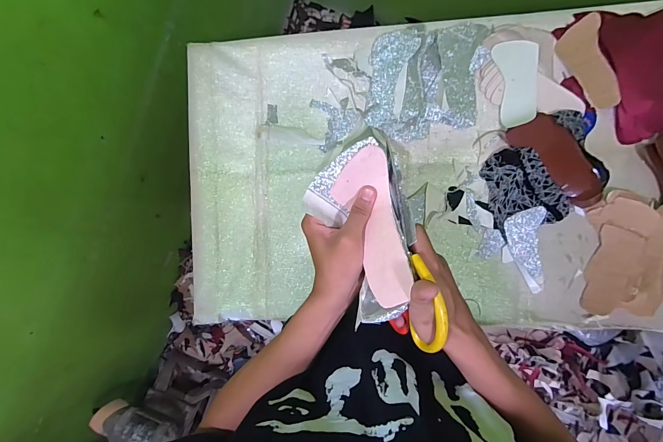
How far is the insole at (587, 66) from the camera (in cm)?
61.5
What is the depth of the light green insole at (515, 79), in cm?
62.4
